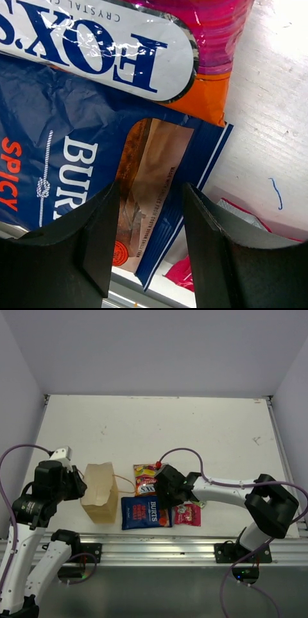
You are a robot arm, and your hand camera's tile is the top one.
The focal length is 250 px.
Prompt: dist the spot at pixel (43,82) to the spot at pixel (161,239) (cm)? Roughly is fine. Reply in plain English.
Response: Going straight from the spot at pixel (43,82) to the spot at pixel (161,239) covers 12 centimetres.

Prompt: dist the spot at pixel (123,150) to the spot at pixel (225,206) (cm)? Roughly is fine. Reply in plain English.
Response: Going straight from the spot at pixel (123,150) to the spot at pixel (225,206) covers 7 centimetres.

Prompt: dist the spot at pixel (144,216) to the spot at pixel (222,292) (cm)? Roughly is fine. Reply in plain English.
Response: Going straight from the spot at pixel (144,216) to the spot at pixel (222,292) covers 9 centimetres.

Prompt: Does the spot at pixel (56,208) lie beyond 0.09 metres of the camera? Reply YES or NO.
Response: YES

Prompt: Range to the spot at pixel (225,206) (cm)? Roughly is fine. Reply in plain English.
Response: From where the picture was taken, the spot at pixel (225,206) is about 15 centimetres away.

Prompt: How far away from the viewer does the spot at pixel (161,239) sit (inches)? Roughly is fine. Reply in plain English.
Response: In camera coordinates, the spot at pixel (161,239) has a depth of 6 inches.

